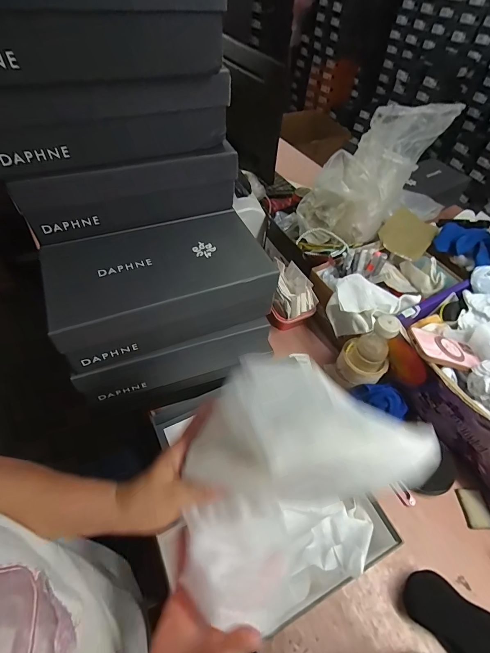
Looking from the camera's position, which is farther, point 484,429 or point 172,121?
point 484,429

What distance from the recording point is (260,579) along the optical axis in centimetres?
30.3

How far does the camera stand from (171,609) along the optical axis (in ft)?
0.98

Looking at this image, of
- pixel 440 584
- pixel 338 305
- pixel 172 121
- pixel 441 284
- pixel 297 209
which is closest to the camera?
pixel 172 121

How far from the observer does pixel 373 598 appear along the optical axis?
468mm

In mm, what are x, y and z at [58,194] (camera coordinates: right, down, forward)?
(-233, -165, 407)

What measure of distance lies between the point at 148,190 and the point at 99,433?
2.253 feet

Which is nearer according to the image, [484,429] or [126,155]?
[126,155]

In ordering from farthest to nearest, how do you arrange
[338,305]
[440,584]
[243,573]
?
[338,305]
[440,584]
[243,573]

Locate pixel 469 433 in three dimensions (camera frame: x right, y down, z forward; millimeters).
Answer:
(374, 179, 542)

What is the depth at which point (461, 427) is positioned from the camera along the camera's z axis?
1.817 ft

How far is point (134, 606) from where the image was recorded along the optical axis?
412 mm

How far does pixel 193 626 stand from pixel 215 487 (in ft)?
0.37

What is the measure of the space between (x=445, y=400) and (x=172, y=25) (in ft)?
2.10

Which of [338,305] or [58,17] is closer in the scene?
[58,17]

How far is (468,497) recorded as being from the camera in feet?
1.82

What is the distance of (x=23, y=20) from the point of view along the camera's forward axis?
315 millimetres

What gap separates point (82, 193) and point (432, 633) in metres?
0.76

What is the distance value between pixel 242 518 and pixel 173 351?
247 mm

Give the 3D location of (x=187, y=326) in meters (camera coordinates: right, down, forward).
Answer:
(-0.081, 0.000, 0.464)

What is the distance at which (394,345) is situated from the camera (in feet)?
1.96

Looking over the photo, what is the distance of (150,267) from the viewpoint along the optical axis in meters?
0.45

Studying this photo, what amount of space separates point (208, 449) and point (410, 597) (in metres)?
0.42
